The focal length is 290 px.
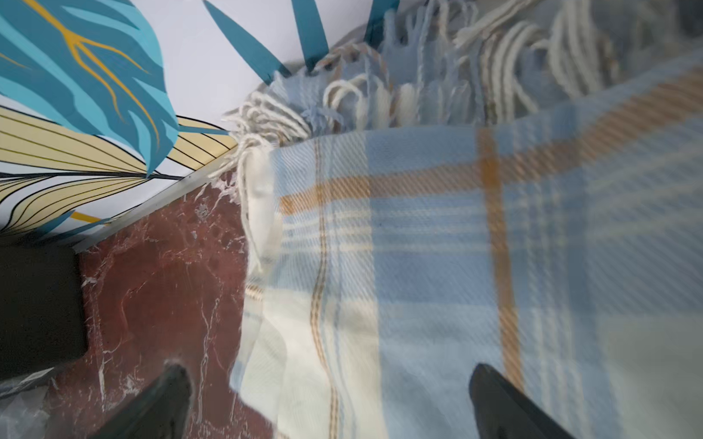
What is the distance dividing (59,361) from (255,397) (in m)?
0.297

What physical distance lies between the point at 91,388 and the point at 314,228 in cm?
38.6

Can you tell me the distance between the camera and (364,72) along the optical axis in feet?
0.577

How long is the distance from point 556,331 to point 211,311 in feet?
0.837

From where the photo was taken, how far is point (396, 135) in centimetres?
15.8

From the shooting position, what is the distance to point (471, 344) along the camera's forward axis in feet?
0.470

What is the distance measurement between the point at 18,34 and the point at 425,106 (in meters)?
0.226

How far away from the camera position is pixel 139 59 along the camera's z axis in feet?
0.580

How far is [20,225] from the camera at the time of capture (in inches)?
12.72

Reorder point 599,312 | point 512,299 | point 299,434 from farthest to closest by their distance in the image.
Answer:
point 299,434 > point 512,299 > point 599,312

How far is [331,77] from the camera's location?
18.8 cm

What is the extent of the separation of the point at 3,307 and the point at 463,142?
47.3cm

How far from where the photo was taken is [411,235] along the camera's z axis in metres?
0.154

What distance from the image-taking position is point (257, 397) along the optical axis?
208mm

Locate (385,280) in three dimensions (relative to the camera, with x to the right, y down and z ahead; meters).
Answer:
(0.017, 0.030, 0.155)

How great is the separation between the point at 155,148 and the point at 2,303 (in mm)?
247

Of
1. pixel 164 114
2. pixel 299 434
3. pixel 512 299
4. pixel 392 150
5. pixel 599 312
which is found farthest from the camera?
pixel 164 114

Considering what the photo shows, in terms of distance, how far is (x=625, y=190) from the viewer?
102mm

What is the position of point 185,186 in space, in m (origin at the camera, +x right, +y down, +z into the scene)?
(-0.178, -0.033, 0.295)

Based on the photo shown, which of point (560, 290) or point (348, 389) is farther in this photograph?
point (348, 389)

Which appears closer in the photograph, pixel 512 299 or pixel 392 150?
pixel 512 299

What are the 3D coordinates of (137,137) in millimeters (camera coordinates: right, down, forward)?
(-191, -68, 242)

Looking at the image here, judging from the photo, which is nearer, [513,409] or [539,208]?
[513,409]
